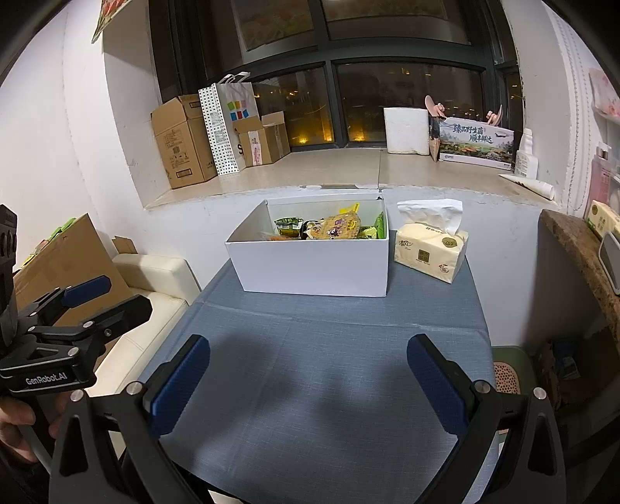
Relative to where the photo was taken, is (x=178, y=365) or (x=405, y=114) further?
(x=405, y=114)

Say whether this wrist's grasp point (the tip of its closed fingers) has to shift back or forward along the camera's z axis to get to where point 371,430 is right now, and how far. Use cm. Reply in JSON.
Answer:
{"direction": "forward", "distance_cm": 10.6}

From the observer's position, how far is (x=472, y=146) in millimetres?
589

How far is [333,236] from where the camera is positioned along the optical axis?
0.405 meters

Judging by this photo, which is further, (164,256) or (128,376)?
(164,256)

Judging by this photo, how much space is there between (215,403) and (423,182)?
0.621 metres

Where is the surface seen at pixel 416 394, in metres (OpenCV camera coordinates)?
(0.146, 0.166, 0.259)

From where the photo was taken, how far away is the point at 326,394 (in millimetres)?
289

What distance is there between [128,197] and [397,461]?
3.983 ft

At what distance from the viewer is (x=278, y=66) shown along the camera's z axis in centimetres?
78.2

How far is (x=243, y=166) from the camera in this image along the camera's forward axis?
91.4 cm

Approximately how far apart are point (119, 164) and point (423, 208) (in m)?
1.109

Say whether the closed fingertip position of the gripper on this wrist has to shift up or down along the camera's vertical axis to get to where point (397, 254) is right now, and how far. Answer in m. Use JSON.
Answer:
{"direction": "up", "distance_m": 0.065}

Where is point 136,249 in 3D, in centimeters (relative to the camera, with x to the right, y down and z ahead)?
(-90.0, -10.0, 103.7)

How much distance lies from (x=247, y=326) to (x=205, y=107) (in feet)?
2.828

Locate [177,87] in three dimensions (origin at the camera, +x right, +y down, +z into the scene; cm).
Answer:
(-70.1, -98.7, 87.7)

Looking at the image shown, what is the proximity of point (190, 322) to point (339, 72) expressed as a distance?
3.582 ft

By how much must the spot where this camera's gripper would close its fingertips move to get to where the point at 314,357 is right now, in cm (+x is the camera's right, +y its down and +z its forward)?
(1.2, 9.7, 21.2)

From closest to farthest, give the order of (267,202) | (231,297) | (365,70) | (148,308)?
(148,308), (231,297), (267,202), (365,70)

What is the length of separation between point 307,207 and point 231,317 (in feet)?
1.007

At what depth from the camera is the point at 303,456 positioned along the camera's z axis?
222mm

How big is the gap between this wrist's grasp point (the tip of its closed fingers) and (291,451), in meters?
0.213

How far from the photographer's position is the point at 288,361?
1.120 feet

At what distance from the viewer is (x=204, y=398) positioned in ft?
0.982

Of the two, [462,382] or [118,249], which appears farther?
[118,249]

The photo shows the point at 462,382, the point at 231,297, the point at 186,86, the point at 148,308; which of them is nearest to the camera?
the point at 462,382

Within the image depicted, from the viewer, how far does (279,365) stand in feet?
1.104
